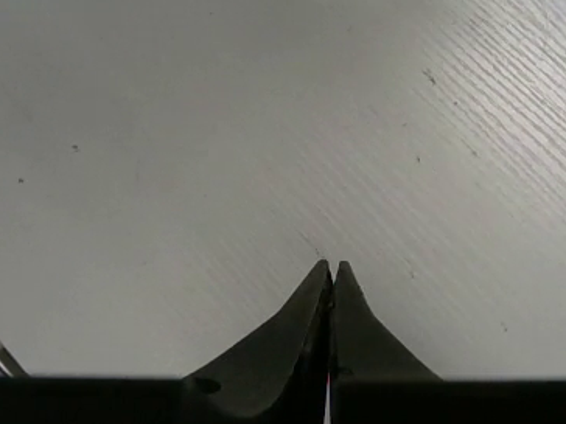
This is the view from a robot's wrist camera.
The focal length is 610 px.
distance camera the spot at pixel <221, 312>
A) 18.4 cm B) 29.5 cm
B) 29.5 cm

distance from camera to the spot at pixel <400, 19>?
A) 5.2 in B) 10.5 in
B) 10.5 in

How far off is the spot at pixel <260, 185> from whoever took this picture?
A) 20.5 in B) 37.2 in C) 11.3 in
C) 11.3 in

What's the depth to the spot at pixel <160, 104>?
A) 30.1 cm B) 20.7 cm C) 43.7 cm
A) 30.1 cm

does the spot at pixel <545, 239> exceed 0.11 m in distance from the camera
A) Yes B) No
A) Yes

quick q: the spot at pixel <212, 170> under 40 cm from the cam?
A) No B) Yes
B) Yes

